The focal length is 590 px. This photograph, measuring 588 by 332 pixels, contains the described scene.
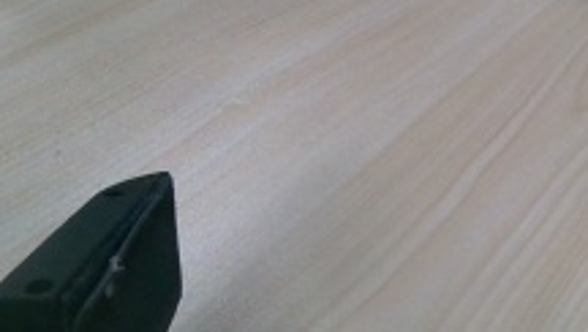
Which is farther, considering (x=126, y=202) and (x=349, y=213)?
(x=349, y=213)

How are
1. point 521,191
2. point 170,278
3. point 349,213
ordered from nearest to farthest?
1. point 170,278
2. point 349,213
3. point 521,191

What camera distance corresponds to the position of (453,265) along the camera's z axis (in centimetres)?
16.3

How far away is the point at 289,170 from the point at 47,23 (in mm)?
79

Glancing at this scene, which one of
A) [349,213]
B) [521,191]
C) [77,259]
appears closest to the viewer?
[77,259]

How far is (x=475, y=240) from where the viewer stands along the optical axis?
0.169 meters

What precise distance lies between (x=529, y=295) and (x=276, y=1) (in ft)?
0.399

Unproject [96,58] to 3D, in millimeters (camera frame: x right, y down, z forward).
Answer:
(-54, -30, 167)

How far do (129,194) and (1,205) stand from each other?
0.221ft

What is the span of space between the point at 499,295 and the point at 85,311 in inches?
4.94

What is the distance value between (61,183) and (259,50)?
0.235ft

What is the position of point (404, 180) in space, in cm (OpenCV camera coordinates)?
(3.3, 0.4, 17.3)

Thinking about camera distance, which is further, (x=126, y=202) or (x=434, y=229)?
(x=434, y=229)

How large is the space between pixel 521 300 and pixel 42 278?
13.5 cm

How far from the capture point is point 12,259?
134 mm

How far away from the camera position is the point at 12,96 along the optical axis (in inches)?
6.09

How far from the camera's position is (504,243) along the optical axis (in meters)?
0.171

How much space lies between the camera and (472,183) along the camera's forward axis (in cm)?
17.9

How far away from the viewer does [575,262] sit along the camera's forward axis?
0.175m

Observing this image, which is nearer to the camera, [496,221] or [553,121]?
[496,221]

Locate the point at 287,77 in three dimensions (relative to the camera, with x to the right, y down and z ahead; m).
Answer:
(-0.002, -0.027, 0.181)

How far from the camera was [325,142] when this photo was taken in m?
0.173

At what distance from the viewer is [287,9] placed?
196 mm
